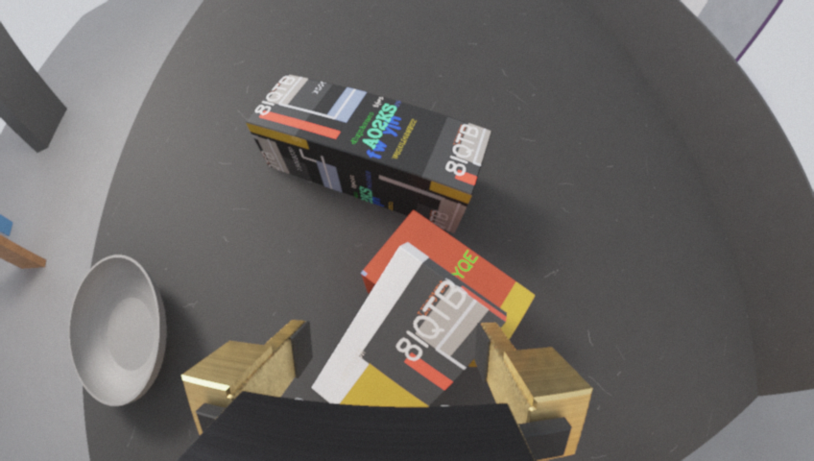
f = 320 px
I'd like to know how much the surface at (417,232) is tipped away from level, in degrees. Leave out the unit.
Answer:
0
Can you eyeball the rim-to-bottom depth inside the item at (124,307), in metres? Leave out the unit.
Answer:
0.033
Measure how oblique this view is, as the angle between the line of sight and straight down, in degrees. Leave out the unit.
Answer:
23
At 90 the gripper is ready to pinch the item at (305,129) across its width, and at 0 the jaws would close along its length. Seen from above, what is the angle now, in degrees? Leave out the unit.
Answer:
20
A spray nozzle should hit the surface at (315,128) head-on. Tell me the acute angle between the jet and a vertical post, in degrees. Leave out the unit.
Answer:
0
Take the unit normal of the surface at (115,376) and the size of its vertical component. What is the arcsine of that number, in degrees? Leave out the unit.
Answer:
63
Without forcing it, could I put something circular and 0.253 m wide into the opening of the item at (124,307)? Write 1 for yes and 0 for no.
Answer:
0
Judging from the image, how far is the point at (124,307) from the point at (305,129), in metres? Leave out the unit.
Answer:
0.264
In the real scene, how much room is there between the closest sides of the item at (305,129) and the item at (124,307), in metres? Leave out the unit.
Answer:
0.159
